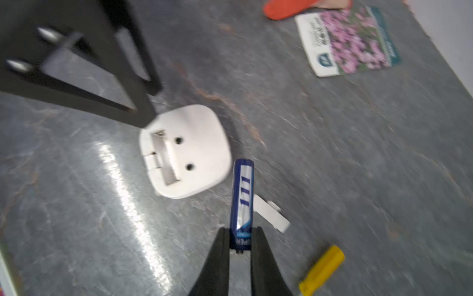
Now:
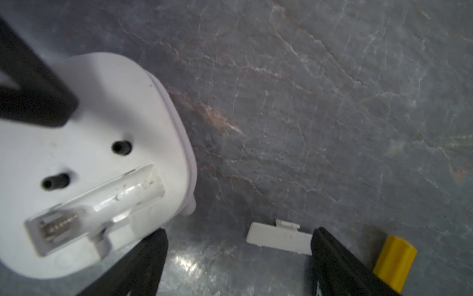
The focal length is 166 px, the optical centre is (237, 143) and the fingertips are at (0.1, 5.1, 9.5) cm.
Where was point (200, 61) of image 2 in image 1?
[257, 104]
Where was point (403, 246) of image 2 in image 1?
[337, 250]
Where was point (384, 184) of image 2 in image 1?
[339, 214]
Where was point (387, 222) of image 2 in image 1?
[334, 239]
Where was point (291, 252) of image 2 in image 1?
[270, 224]
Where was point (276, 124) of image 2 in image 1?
[285, 150]
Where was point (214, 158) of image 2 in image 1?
[247, 152]
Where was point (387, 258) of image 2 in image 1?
[324, 256]
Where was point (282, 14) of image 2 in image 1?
[305, 98]
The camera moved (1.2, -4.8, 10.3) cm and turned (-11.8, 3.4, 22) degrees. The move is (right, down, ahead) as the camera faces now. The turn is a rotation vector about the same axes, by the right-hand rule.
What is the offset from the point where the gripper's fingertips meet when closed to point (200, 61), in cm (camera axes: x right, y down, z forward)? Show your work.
Match in image 1: (257, 104)
Lens distortion: small, but non-square pixels can throw off triangulation
Depth by eye ≈ 12.6 cm
Right of the camera ≈ -2.8 cm
Down from the camera ≈ -5.8 cm
Offset = (right, down, depth) - fingertips = (-2.8, -5.8, 12.6) - (0.1, 5.1, 9.5) = (-2.9, -10.9, 3.1) cm
If I closed now, would that point be between the fingertips? no
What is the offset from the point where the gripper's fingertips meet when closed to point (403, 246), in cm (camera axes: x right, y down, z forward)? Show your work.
Match in image 1: (337, 250)
Lens distortion: small
With the camera's turn undone = (337, 250) rotated by (11.8, -3.4, -22) degrees = (340, 168)
Parallax in y = 168 - 246 = -78 px
Pixels from centre = 168 - 143 = 25 px
Depth = (focal length * move down - pixels from centre * move ahead) / parallax = (166 * (-4.8) - 25 * 10.3) / (-78) = (-796.8 - 257.5) / (-78) = -1054.3 / (-78) = 13.5 cm
Right of the camera ≈ 13.5 cm
Down from the camera ≈ 7.8 cm
Offset = (right, down, depth) - fingertips = (13.5, 7.8, 13.5) - (0.1, 5.1, 9.5) = (13.4, 2.7, 4.0) cm
If I closed now, would that point be between the fingertips? no
